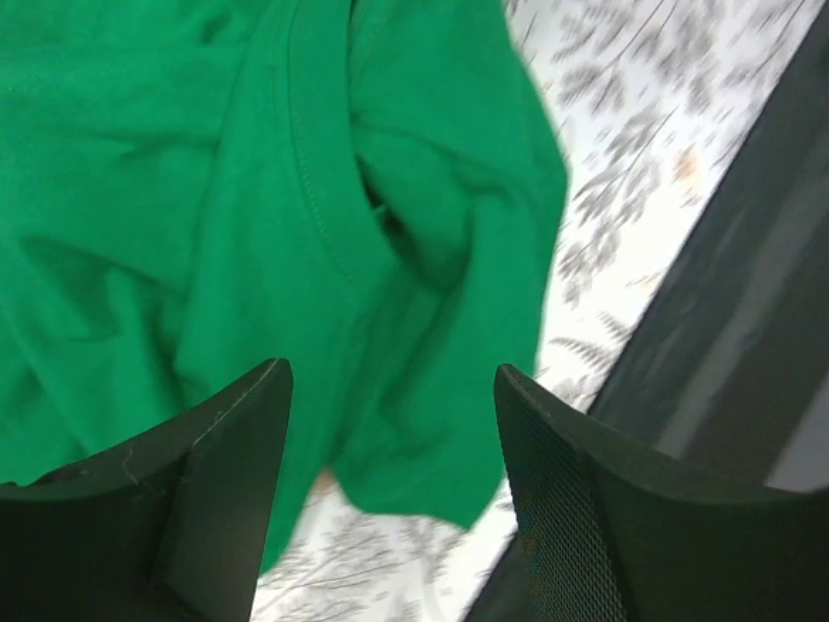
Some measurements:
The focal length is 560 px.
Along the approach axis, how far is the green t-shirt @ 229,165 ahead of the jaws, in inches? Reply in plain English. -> Projected onto the approach axis, the distance from the fingertips to the green t-shirt @ 229,165 comes to 3 inches.
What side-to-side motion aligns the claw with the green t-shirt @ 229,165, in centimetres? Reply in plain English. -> Laterally, the green t-shirt @ 229,165 lies away from the gripper tips by 6 centimetres left.
